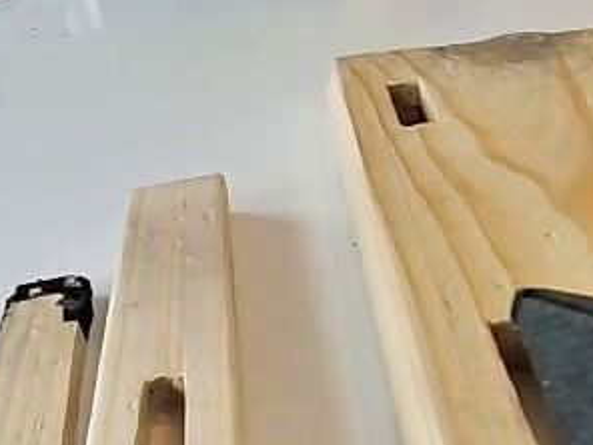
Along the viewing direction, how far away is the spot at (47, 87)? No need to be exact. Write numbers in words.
thirty-five centimetres

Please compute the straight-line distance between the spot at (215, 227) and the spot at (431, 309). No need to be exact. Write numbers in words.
seven centimetres

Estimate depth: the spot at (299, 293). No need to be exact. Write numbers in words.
nineteen centimetres

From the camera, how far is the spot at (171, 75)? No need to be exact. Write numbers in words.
thirty-five centimetres

